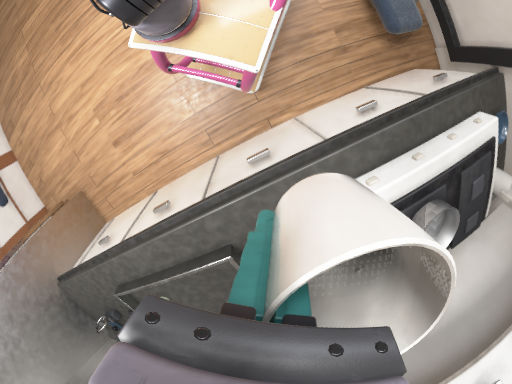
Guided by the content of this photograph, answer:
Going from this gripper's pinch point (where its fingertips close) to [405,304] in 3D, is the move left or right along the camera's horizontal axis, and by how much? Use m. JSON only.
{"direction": "right", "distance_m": 0.073}

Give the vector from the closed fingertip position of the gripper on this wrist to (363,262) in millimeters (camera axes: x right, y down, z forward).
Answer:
(72, 35, -11)

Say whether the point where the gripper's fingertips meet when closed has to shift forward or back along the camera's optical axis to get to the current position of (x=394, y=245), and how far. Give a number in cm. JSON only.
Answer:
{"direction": "back", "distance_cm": 11.0}

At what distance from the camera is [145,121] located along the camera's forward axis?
1.45 m

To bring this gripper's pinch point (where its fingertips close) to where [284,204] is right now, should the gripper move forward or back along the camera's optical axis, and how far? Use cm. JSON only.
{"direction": "back", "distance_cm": 2.5}

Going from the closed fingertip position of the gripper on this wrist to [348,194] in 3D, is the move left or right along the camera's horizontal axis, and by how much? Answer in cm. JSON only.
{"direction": "right", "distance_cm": 3.1}

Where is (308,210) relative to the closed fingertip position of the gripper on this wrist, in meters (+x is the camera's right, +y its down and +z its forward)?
(0.010, -0.014, -0.064)

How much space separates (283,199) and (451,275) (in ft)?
0.38

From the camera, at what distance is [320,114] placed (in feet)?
4.15

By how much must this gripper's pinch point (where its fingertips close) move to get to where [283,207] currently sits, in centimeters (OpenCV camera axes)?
(0.3, -1.3, -2.8)

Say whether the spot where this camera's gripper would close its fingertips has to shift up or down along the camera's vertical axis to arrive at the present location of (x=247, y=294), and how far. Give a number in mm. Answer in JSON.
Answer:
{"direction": "down", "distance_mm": 17}

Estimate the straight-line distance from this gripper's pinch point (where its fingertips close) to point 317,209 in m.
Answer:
0.07

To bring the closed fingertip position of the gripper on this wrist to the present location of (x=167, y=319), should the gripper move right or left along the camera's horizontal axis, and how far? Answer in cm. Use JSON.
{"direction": "left", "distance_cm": 4.0}

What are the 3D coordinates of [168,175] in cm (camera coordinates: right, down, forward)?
(-71.5, -13.5, 166.7)

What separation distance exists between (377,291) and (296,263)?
97 mm

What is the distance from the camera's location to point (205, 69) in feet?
3.79

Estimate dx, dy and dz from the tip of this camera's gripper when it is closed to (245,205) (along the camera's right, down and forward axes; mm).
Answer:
(-53, 26, 606)

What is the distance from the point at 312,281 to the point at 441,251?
11.8 centimetres

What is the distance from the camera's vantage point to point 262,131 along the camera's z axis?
1.55 metres

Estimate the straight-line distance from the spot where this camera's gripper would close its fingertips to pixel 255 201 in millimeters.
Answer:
601
